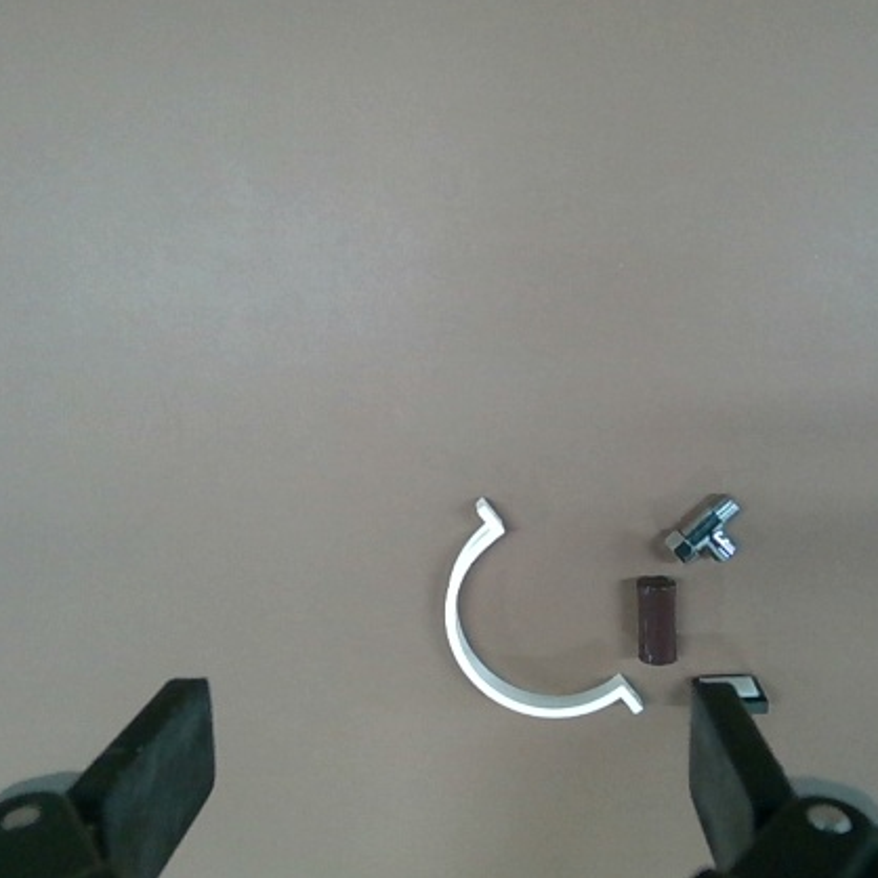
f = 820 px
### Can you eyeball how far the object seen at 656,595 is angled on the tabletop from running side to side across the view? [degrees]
89

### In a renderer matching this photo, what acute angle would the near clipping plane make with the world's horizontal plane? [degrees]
9

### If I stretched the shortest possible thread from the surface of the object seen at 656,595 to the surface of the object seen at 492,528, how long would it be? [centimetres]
2

